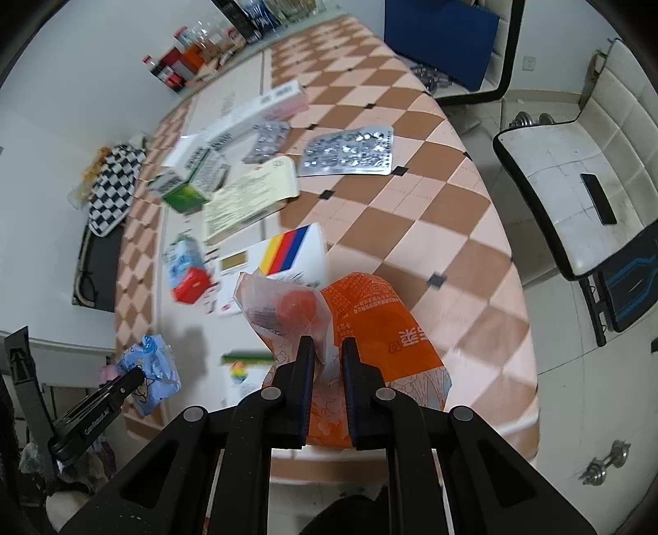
Question: Distance of point x=133, y=320 from the lens? I need it in cm.
Answer: 31.4

Question: Estimate the distance from the camera to point x=202, y=331. I need it in cm.
Answer: 25.1

Question: In this picture, how far from the camera is point x=540, y=283? I need it in cm.
Answer: 65.5

Question: Given point x=480, y=147 and point x=319, y=201, return the one farther from the camera.
Answer: point x=480, y=147

